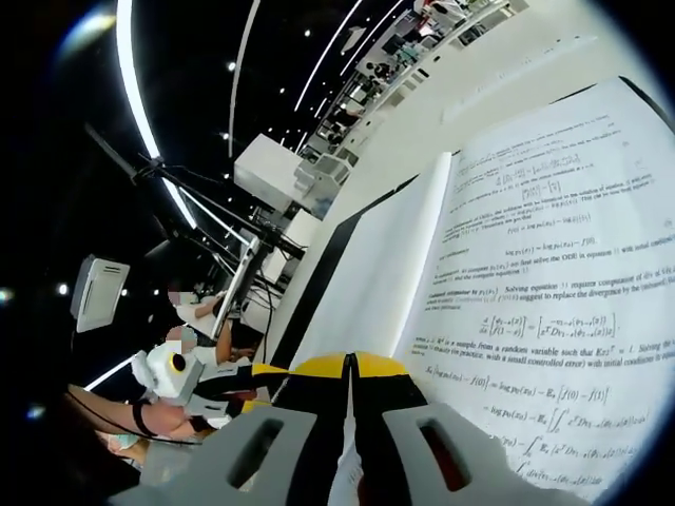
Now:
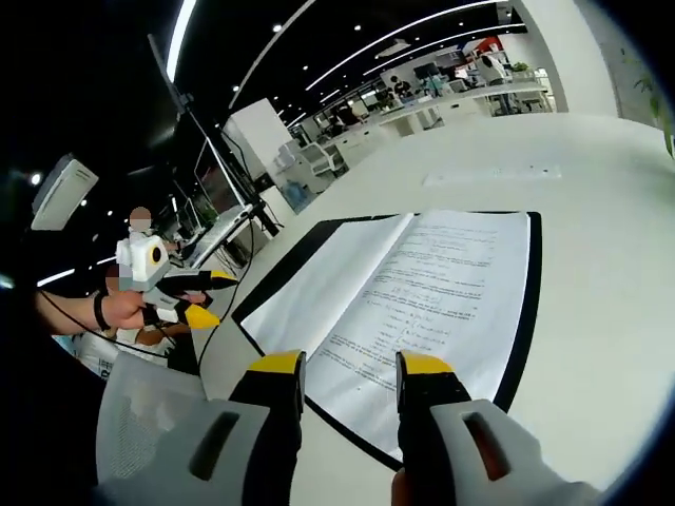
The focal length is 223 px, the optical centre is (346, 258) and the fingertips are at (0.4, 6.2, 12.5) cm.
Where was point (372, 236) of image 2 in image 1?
[403, 208]
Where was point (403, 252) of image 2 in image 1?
[471, 199]
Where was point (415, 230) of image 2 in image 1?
[471, 171]
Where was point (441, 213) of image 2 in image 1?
[493, 134]
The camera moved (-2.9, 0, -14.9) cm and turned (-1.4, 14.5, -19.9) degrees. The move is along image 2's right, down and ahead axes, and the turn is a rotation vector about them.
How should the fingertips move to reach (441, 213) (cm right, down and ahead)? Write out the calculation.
Same point in image 1: (493, 134)
Lens distortion: too large to triangulate
Estimated depth ≈ 30.1 cm
Right of the camera ≈ 13.9 cm
Down from the camera ≈ -6.5 cm
Offset = (right, down, depth) - fingertips = (13.9, -6.5, 30.1) - (0.4, 6.2, 12.5) = (13.5, -12.7, 17.6) cm
Would the fingertips close on that exact spot? no
